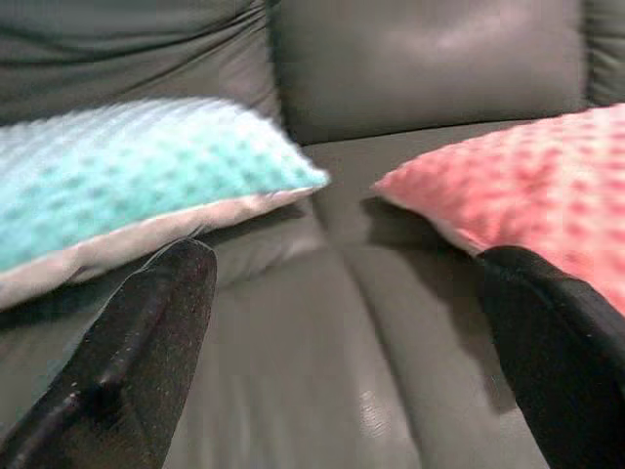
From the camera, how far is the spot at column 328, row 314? 11.7 in
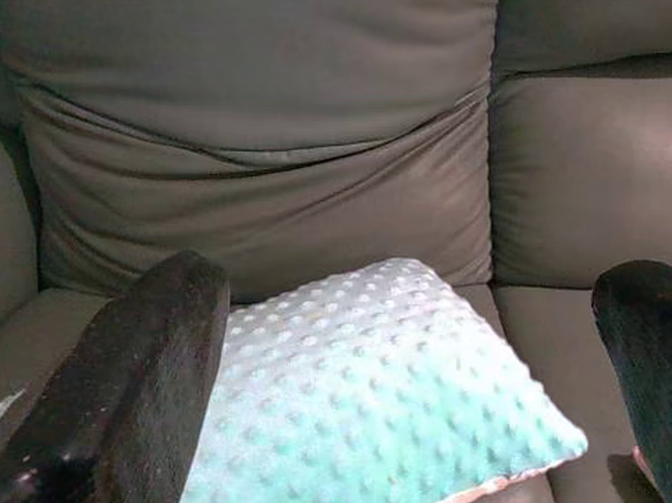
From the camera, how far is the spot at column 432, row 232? 24.1 in
